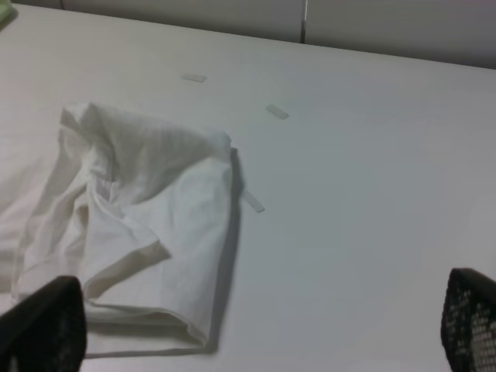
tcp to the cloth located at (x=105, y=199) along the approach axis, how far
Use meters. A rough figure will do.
0.31 m
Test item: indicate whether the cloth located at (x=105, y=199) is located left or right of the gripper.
left
